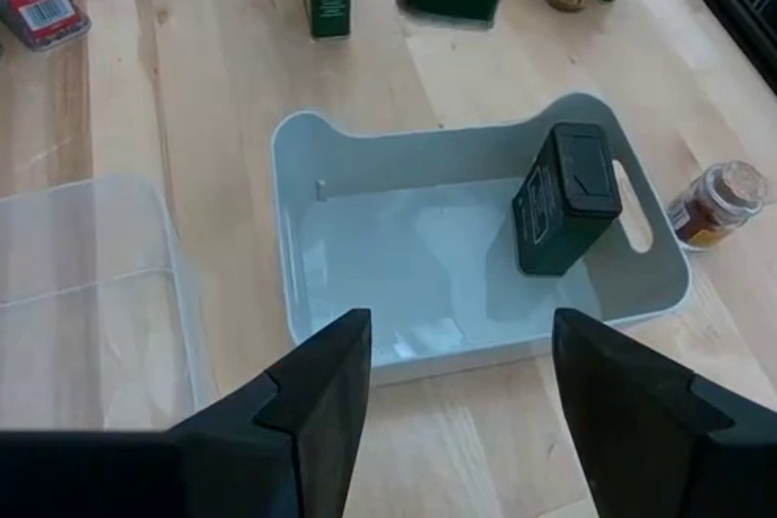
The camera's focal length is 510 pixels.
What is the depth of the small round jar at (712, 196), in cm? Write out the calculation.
Physical span ≈ 3.9 cm
Edges: (698, 177), (735, 228)
Span in the image = √((735 - 698)² + (228 - 177)²) = 63 px
Distance from the camera = focal length × physical span / span in the image = 510 × 3.9 / 63 = 31.6 cm
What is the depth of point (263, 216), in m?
0.325
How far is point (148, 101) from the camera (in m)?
0.355
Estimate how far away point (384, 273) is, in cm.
31.7
